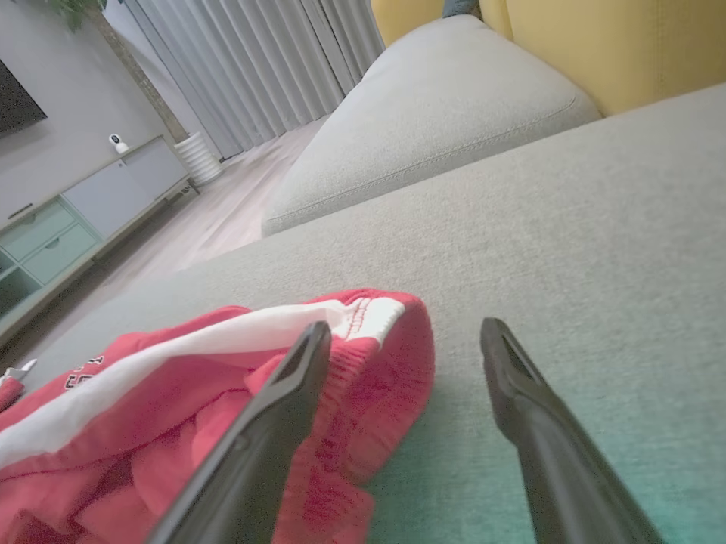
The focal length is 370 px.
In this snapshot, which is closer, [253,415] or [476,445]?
[253,415]

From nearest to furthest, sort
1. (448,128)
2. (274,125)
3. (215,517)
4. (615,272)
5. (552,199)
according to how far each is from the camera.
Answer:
(215,517) → (615,272) → (552,199) → (448,128) → (274,125)

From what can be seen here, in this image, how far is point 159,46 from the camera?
3.63m

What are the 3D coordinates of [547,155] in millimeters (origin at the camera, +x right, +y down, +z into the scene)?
(141, -90, 281)

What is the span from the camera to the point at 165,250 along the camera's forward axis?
220.2 cm

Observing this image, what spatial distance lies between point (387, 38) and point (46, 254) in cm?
230.1

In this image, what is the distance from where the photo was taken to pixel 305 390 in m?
0.09

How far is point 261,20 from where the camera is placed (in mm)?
3349

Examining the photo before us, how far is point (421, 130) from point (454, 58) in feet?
1.41

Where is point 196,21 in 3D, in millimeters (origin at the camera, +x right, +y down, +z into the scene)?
(-1420, -2145, 3455)

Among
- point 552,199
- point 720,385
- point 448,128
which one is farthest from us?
point 448,128

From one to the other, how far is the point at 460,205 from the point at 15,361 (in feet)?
7.60

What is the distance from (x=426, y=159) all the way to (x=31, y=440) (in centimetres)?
49.6

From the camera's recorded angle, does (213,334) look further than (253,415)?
Yes

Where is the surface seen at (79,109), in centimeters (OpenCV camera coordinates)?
(-196.2, -112.9, 281.4)

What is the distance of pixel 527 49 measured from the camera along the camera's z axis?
988 mm

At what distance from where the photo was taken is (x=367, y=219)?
0.33 metres

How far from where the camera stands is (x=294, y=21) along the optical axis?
331.2 centimetres

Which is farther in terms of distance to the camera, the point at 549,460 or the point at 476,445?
the point at 476,445

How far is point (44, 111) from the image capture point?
8.446 feet

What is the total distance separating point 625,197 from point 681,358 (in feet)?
0.36

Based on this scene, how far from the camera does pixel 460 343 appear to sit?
16.4cm

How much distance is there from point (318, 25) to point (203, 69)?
1.18 metres
